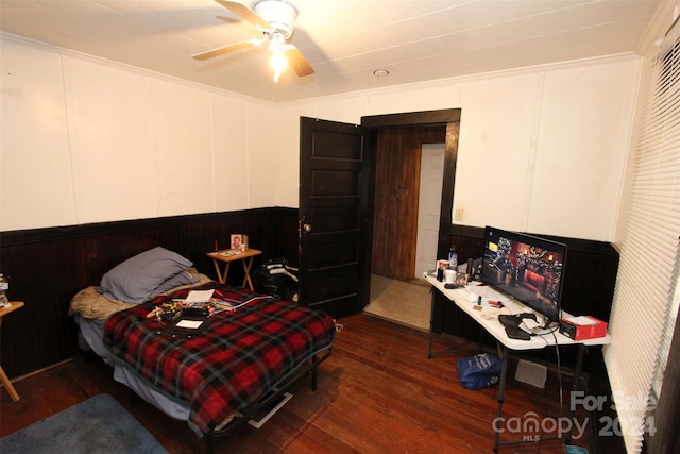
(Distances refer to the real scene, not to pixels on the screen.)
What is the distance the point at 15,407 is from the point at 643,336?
374 cm

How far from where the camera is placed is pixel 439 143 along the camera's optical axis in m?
4.49

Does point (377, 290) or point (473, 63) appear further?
point (377, 290)

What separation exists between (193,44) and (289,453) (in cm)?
283

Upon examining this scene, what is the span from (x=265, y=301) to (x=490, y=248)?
190 centimetres

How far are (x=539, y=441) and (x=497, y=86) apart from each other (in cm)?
269

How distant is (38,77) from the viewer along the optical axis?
2279mm

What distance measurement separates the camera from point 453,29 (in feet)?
6.31

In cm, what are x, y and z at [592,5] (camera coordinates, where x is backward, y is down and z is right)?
(-163, -118, 135)

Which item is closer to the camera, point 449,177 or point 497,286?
point 497,286

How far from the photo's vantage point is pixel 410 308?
3.82 metres

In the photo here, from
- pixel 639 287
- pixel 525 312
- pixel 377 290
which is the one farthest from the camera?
pixel 377 290

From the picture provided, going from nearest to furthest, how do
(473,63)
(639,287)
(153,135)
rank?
(639,287) < (473,63) < (153,135)

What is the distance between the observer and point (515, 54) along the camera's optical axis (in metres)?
2.30

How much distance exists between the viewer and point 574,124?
2418 millimetres

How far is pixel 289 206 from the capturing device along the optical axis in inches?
165

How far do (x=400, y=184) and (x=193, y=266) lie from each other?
3.17m

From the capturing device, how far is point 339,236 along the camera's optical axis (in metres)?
3.43

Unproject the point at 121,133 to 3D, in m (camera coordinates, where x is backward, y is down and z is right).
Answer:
(-2.76, -0.84, -1.97)

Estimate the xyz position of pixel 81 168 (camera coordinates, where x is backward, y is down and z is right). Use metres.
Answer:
(-2.55, -0.49, -2.16)

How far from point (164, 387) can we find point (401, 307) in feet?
9.11

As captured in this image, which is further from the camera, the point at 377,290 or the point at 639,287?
the point at 377,290

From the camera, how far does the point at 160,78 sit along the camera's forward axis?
297 cm
